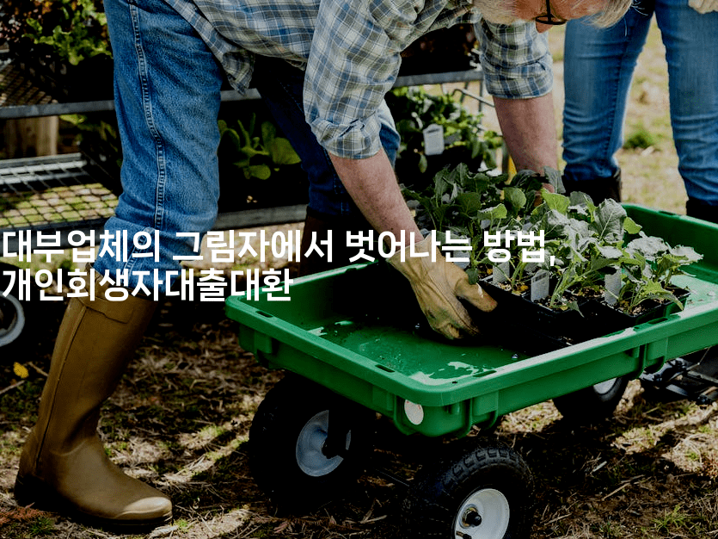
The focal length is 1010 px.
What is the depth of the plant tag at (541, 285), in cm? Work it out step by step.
Edge pixels: (540, 269), (538, 301)
Actual size ≈ 6.6 cm
Apparent size = √((540 - 538)² + (301 - 269)²) = 32 px
Distance from the camera = focal length · actual size / apparent size = 1010 · 6.6 / 32 = 208.3 cm
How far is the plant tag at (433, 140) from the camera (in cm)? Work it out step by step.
Edge pixels: (433, 123), (433, 155)
Actual size ≈ 10.1 cm
Apparent size = 155 - 123 = 32 px
Distance from the camera = focal length · actual size / apparent size = 1010 · 10.1 / 32 = 318.8 cm
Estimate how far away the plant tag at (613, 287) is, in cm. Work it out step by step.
Edge pixels: (616, 269), (614, 306)
Actual size ≈ 7.4 cm
Apparent size = √((616 - 614)² + (306 - 269)²) = 37 px
Distance from the camera = focal length · actual size / apparent size = 1010 · 7.4 / 37 = 202.0 cm
